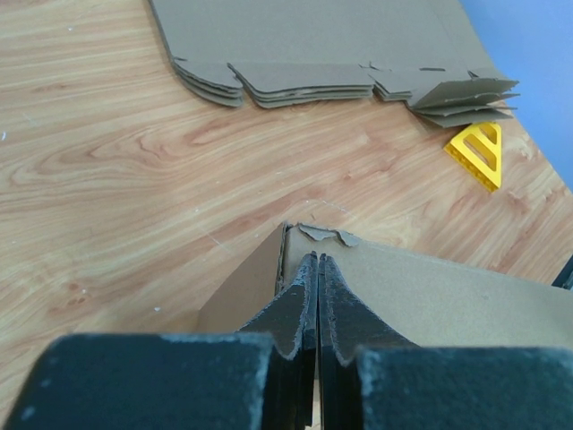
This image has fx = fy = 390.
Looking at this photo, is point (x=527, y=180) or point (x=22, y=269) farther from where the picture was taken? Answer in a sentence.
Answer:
Point (x=527, y=180) is the farther one.
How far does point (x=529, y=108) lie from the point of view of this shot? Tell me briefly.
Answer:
Roughly 66.3 cm from the viewpoint.
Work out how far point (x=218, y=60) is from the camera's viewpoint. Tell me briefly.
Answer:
Maybe 41.2 cm.
